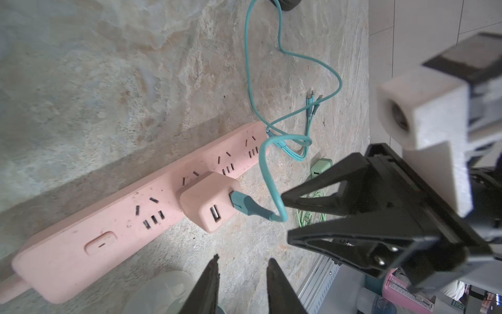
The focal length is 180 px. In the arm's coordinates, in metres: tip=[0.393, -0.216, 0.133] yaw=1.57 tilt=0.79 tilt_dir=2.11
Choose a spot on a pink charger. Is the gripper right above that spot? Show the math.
Pink charger: at (206, 201)
Spot straight below the gripper: (199, 231)
Gap right in the picture ≈ 0.003 m
Gap up in the picture ≈ 0.022 m
Picture right, in the arm's axes = (cos(yaw), sin(yaw)) = (cos(1.57), sin(1.57)) = (0.001, 1.000)
Picture up, in the arm's axes = (-sin(yaw), cos(yaw)) = (-1.000, 0.001)
Move = gap right * picture right + gap up * picture up = 0.003 * (0.001, 1.000) + 0.022 * (-1.000, 0.001) = (-0.022, 0.003) m
Target = tip + move = (0.393, -0.216) + (-0.022, 0.003) = (0.371, -0.213) m
Distance to move = sqrt((-0.022)^2 + 0.003^2) = 0.022 m
Lined up (within 0.02 m)? 0.022 >= 0.02, so no
